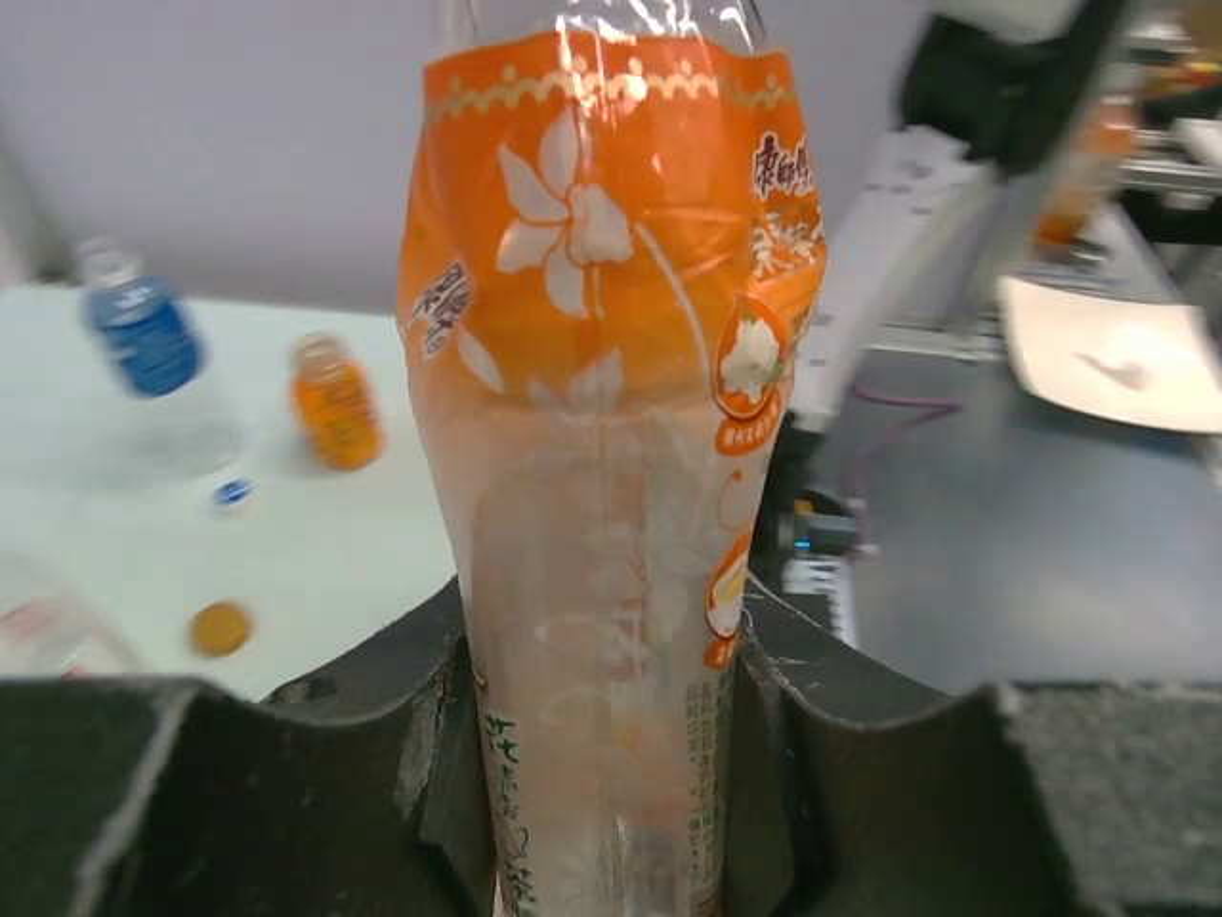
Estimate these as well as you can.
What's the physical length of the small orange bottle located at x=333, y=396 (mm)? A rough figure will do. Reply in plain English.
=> Approximately 116 mm.
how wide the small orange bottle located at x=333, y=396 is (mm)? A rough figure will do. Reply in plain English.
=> Close to 56 mm.
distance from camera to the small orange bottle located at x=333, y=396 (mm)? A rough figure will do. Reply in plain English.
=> About 588 mm from the camera.
